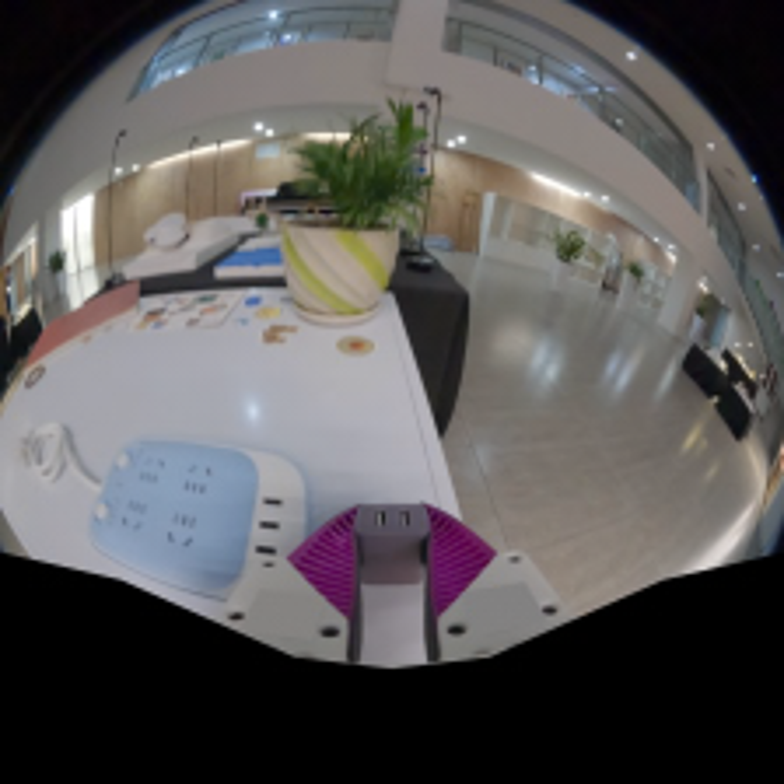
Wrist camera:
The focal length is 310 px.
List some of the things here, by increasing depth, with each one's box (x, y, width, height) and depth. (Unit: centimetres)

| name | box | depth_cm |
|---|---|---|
| striped plant pot | [280, 224, 119, 94] | 37.3 |
| green potted plant | [280, 102, 150, 220] | 37.5 |
| round sticker | [336, 336, 38, 21] | 42.0 |
| sticker sheet | [130, 290, 115, 42] | 44.9 |
| blue book | [214, 248, 70, 28] | 71.2 |
| green potted plant | [550, 231, 34, 59] | 377.8 |

